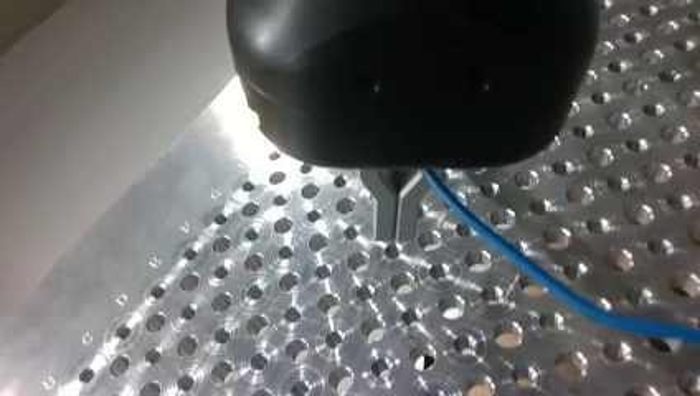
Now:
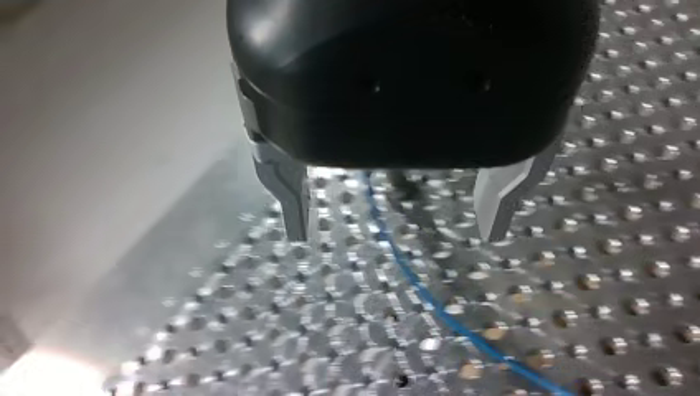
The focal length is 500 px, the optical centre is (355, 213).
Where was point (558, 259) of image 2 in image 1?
[622, 155]
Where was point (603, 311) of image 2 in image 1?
[688, 200]
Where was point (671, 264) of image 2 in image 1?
out of view
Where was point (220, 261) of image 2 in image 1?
[216, 212]
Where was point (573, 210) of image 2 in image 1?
[627, 104]
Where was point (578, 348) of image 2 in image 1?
[668, 244]
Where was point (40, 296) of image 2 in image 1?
[0, 278]
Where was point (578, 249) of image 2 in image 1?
[643, 142]
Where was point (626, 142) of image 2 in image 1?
[670, 33]
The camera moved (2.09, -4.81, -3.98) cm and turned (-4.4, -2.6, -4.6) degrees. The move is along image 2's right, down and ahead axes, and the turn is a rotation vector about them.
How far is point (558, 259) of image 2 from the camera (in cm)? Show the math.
In image 1: (622, 155)
Lens distortion: small
Without the rotation = (622, 155) rotated by (4.4, 2.6, 4.6) degrees = (660, 137)
Shift in y = 137 - 259 = -122 px
Pixels from centre = 137 - 213 = -76 px
Depth = (focal length * move down - pixels from centre * move ahead) / shift = (500 * (-4.81) - (-76) * (-3.98)) / (-122) = (-2405 - 302.48) / (-122) = -2707.48 / (-122) = 22.2 cm
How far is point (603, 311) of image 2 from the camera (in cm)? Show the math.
In image 1: (688, 200)
Lens distortion: small
Without the rotation = (688, 200) rotated by (4.4, 2.6, 4.6) degrees = (724, 189)
Shift in y = 189 - 311 = -122 px
Pixels from centre = 189 - 213 = -24 px
Depth = (focal length * move down - pixels from centre * move ahead) / shift = (500 * (-4.81) - (-24) * (-3.98)) / (-122) = (-2405 - 95.52) / (-122) = -2500.52 / (-122) = 20.5 cm
